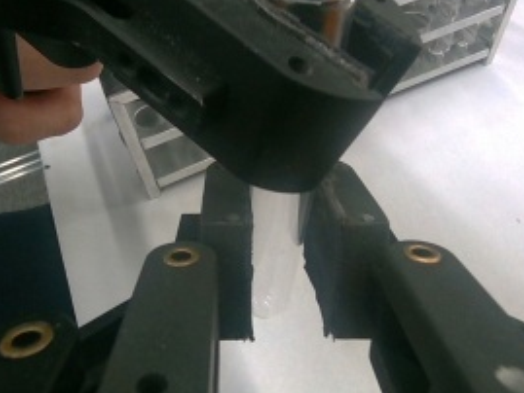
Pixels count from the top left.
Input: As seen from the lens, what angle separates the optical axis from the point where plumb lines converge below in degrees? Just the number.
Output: 38
